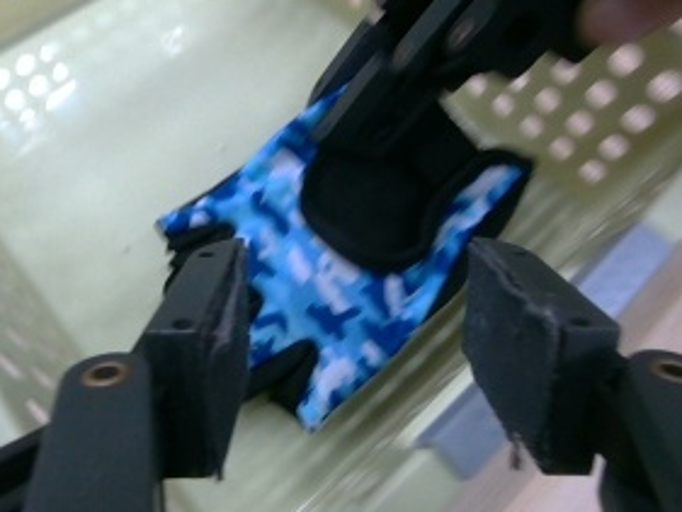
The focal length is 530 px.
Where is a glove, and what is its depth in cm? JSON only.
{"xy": [355, 224], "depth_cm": 17.6}
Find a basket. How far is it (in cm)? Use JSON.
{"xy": [52, 86], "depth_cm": 25.8}
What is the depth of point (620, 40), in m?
0.129
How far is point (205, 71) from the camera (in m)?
0.260
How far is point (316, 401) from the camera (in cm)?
16.9
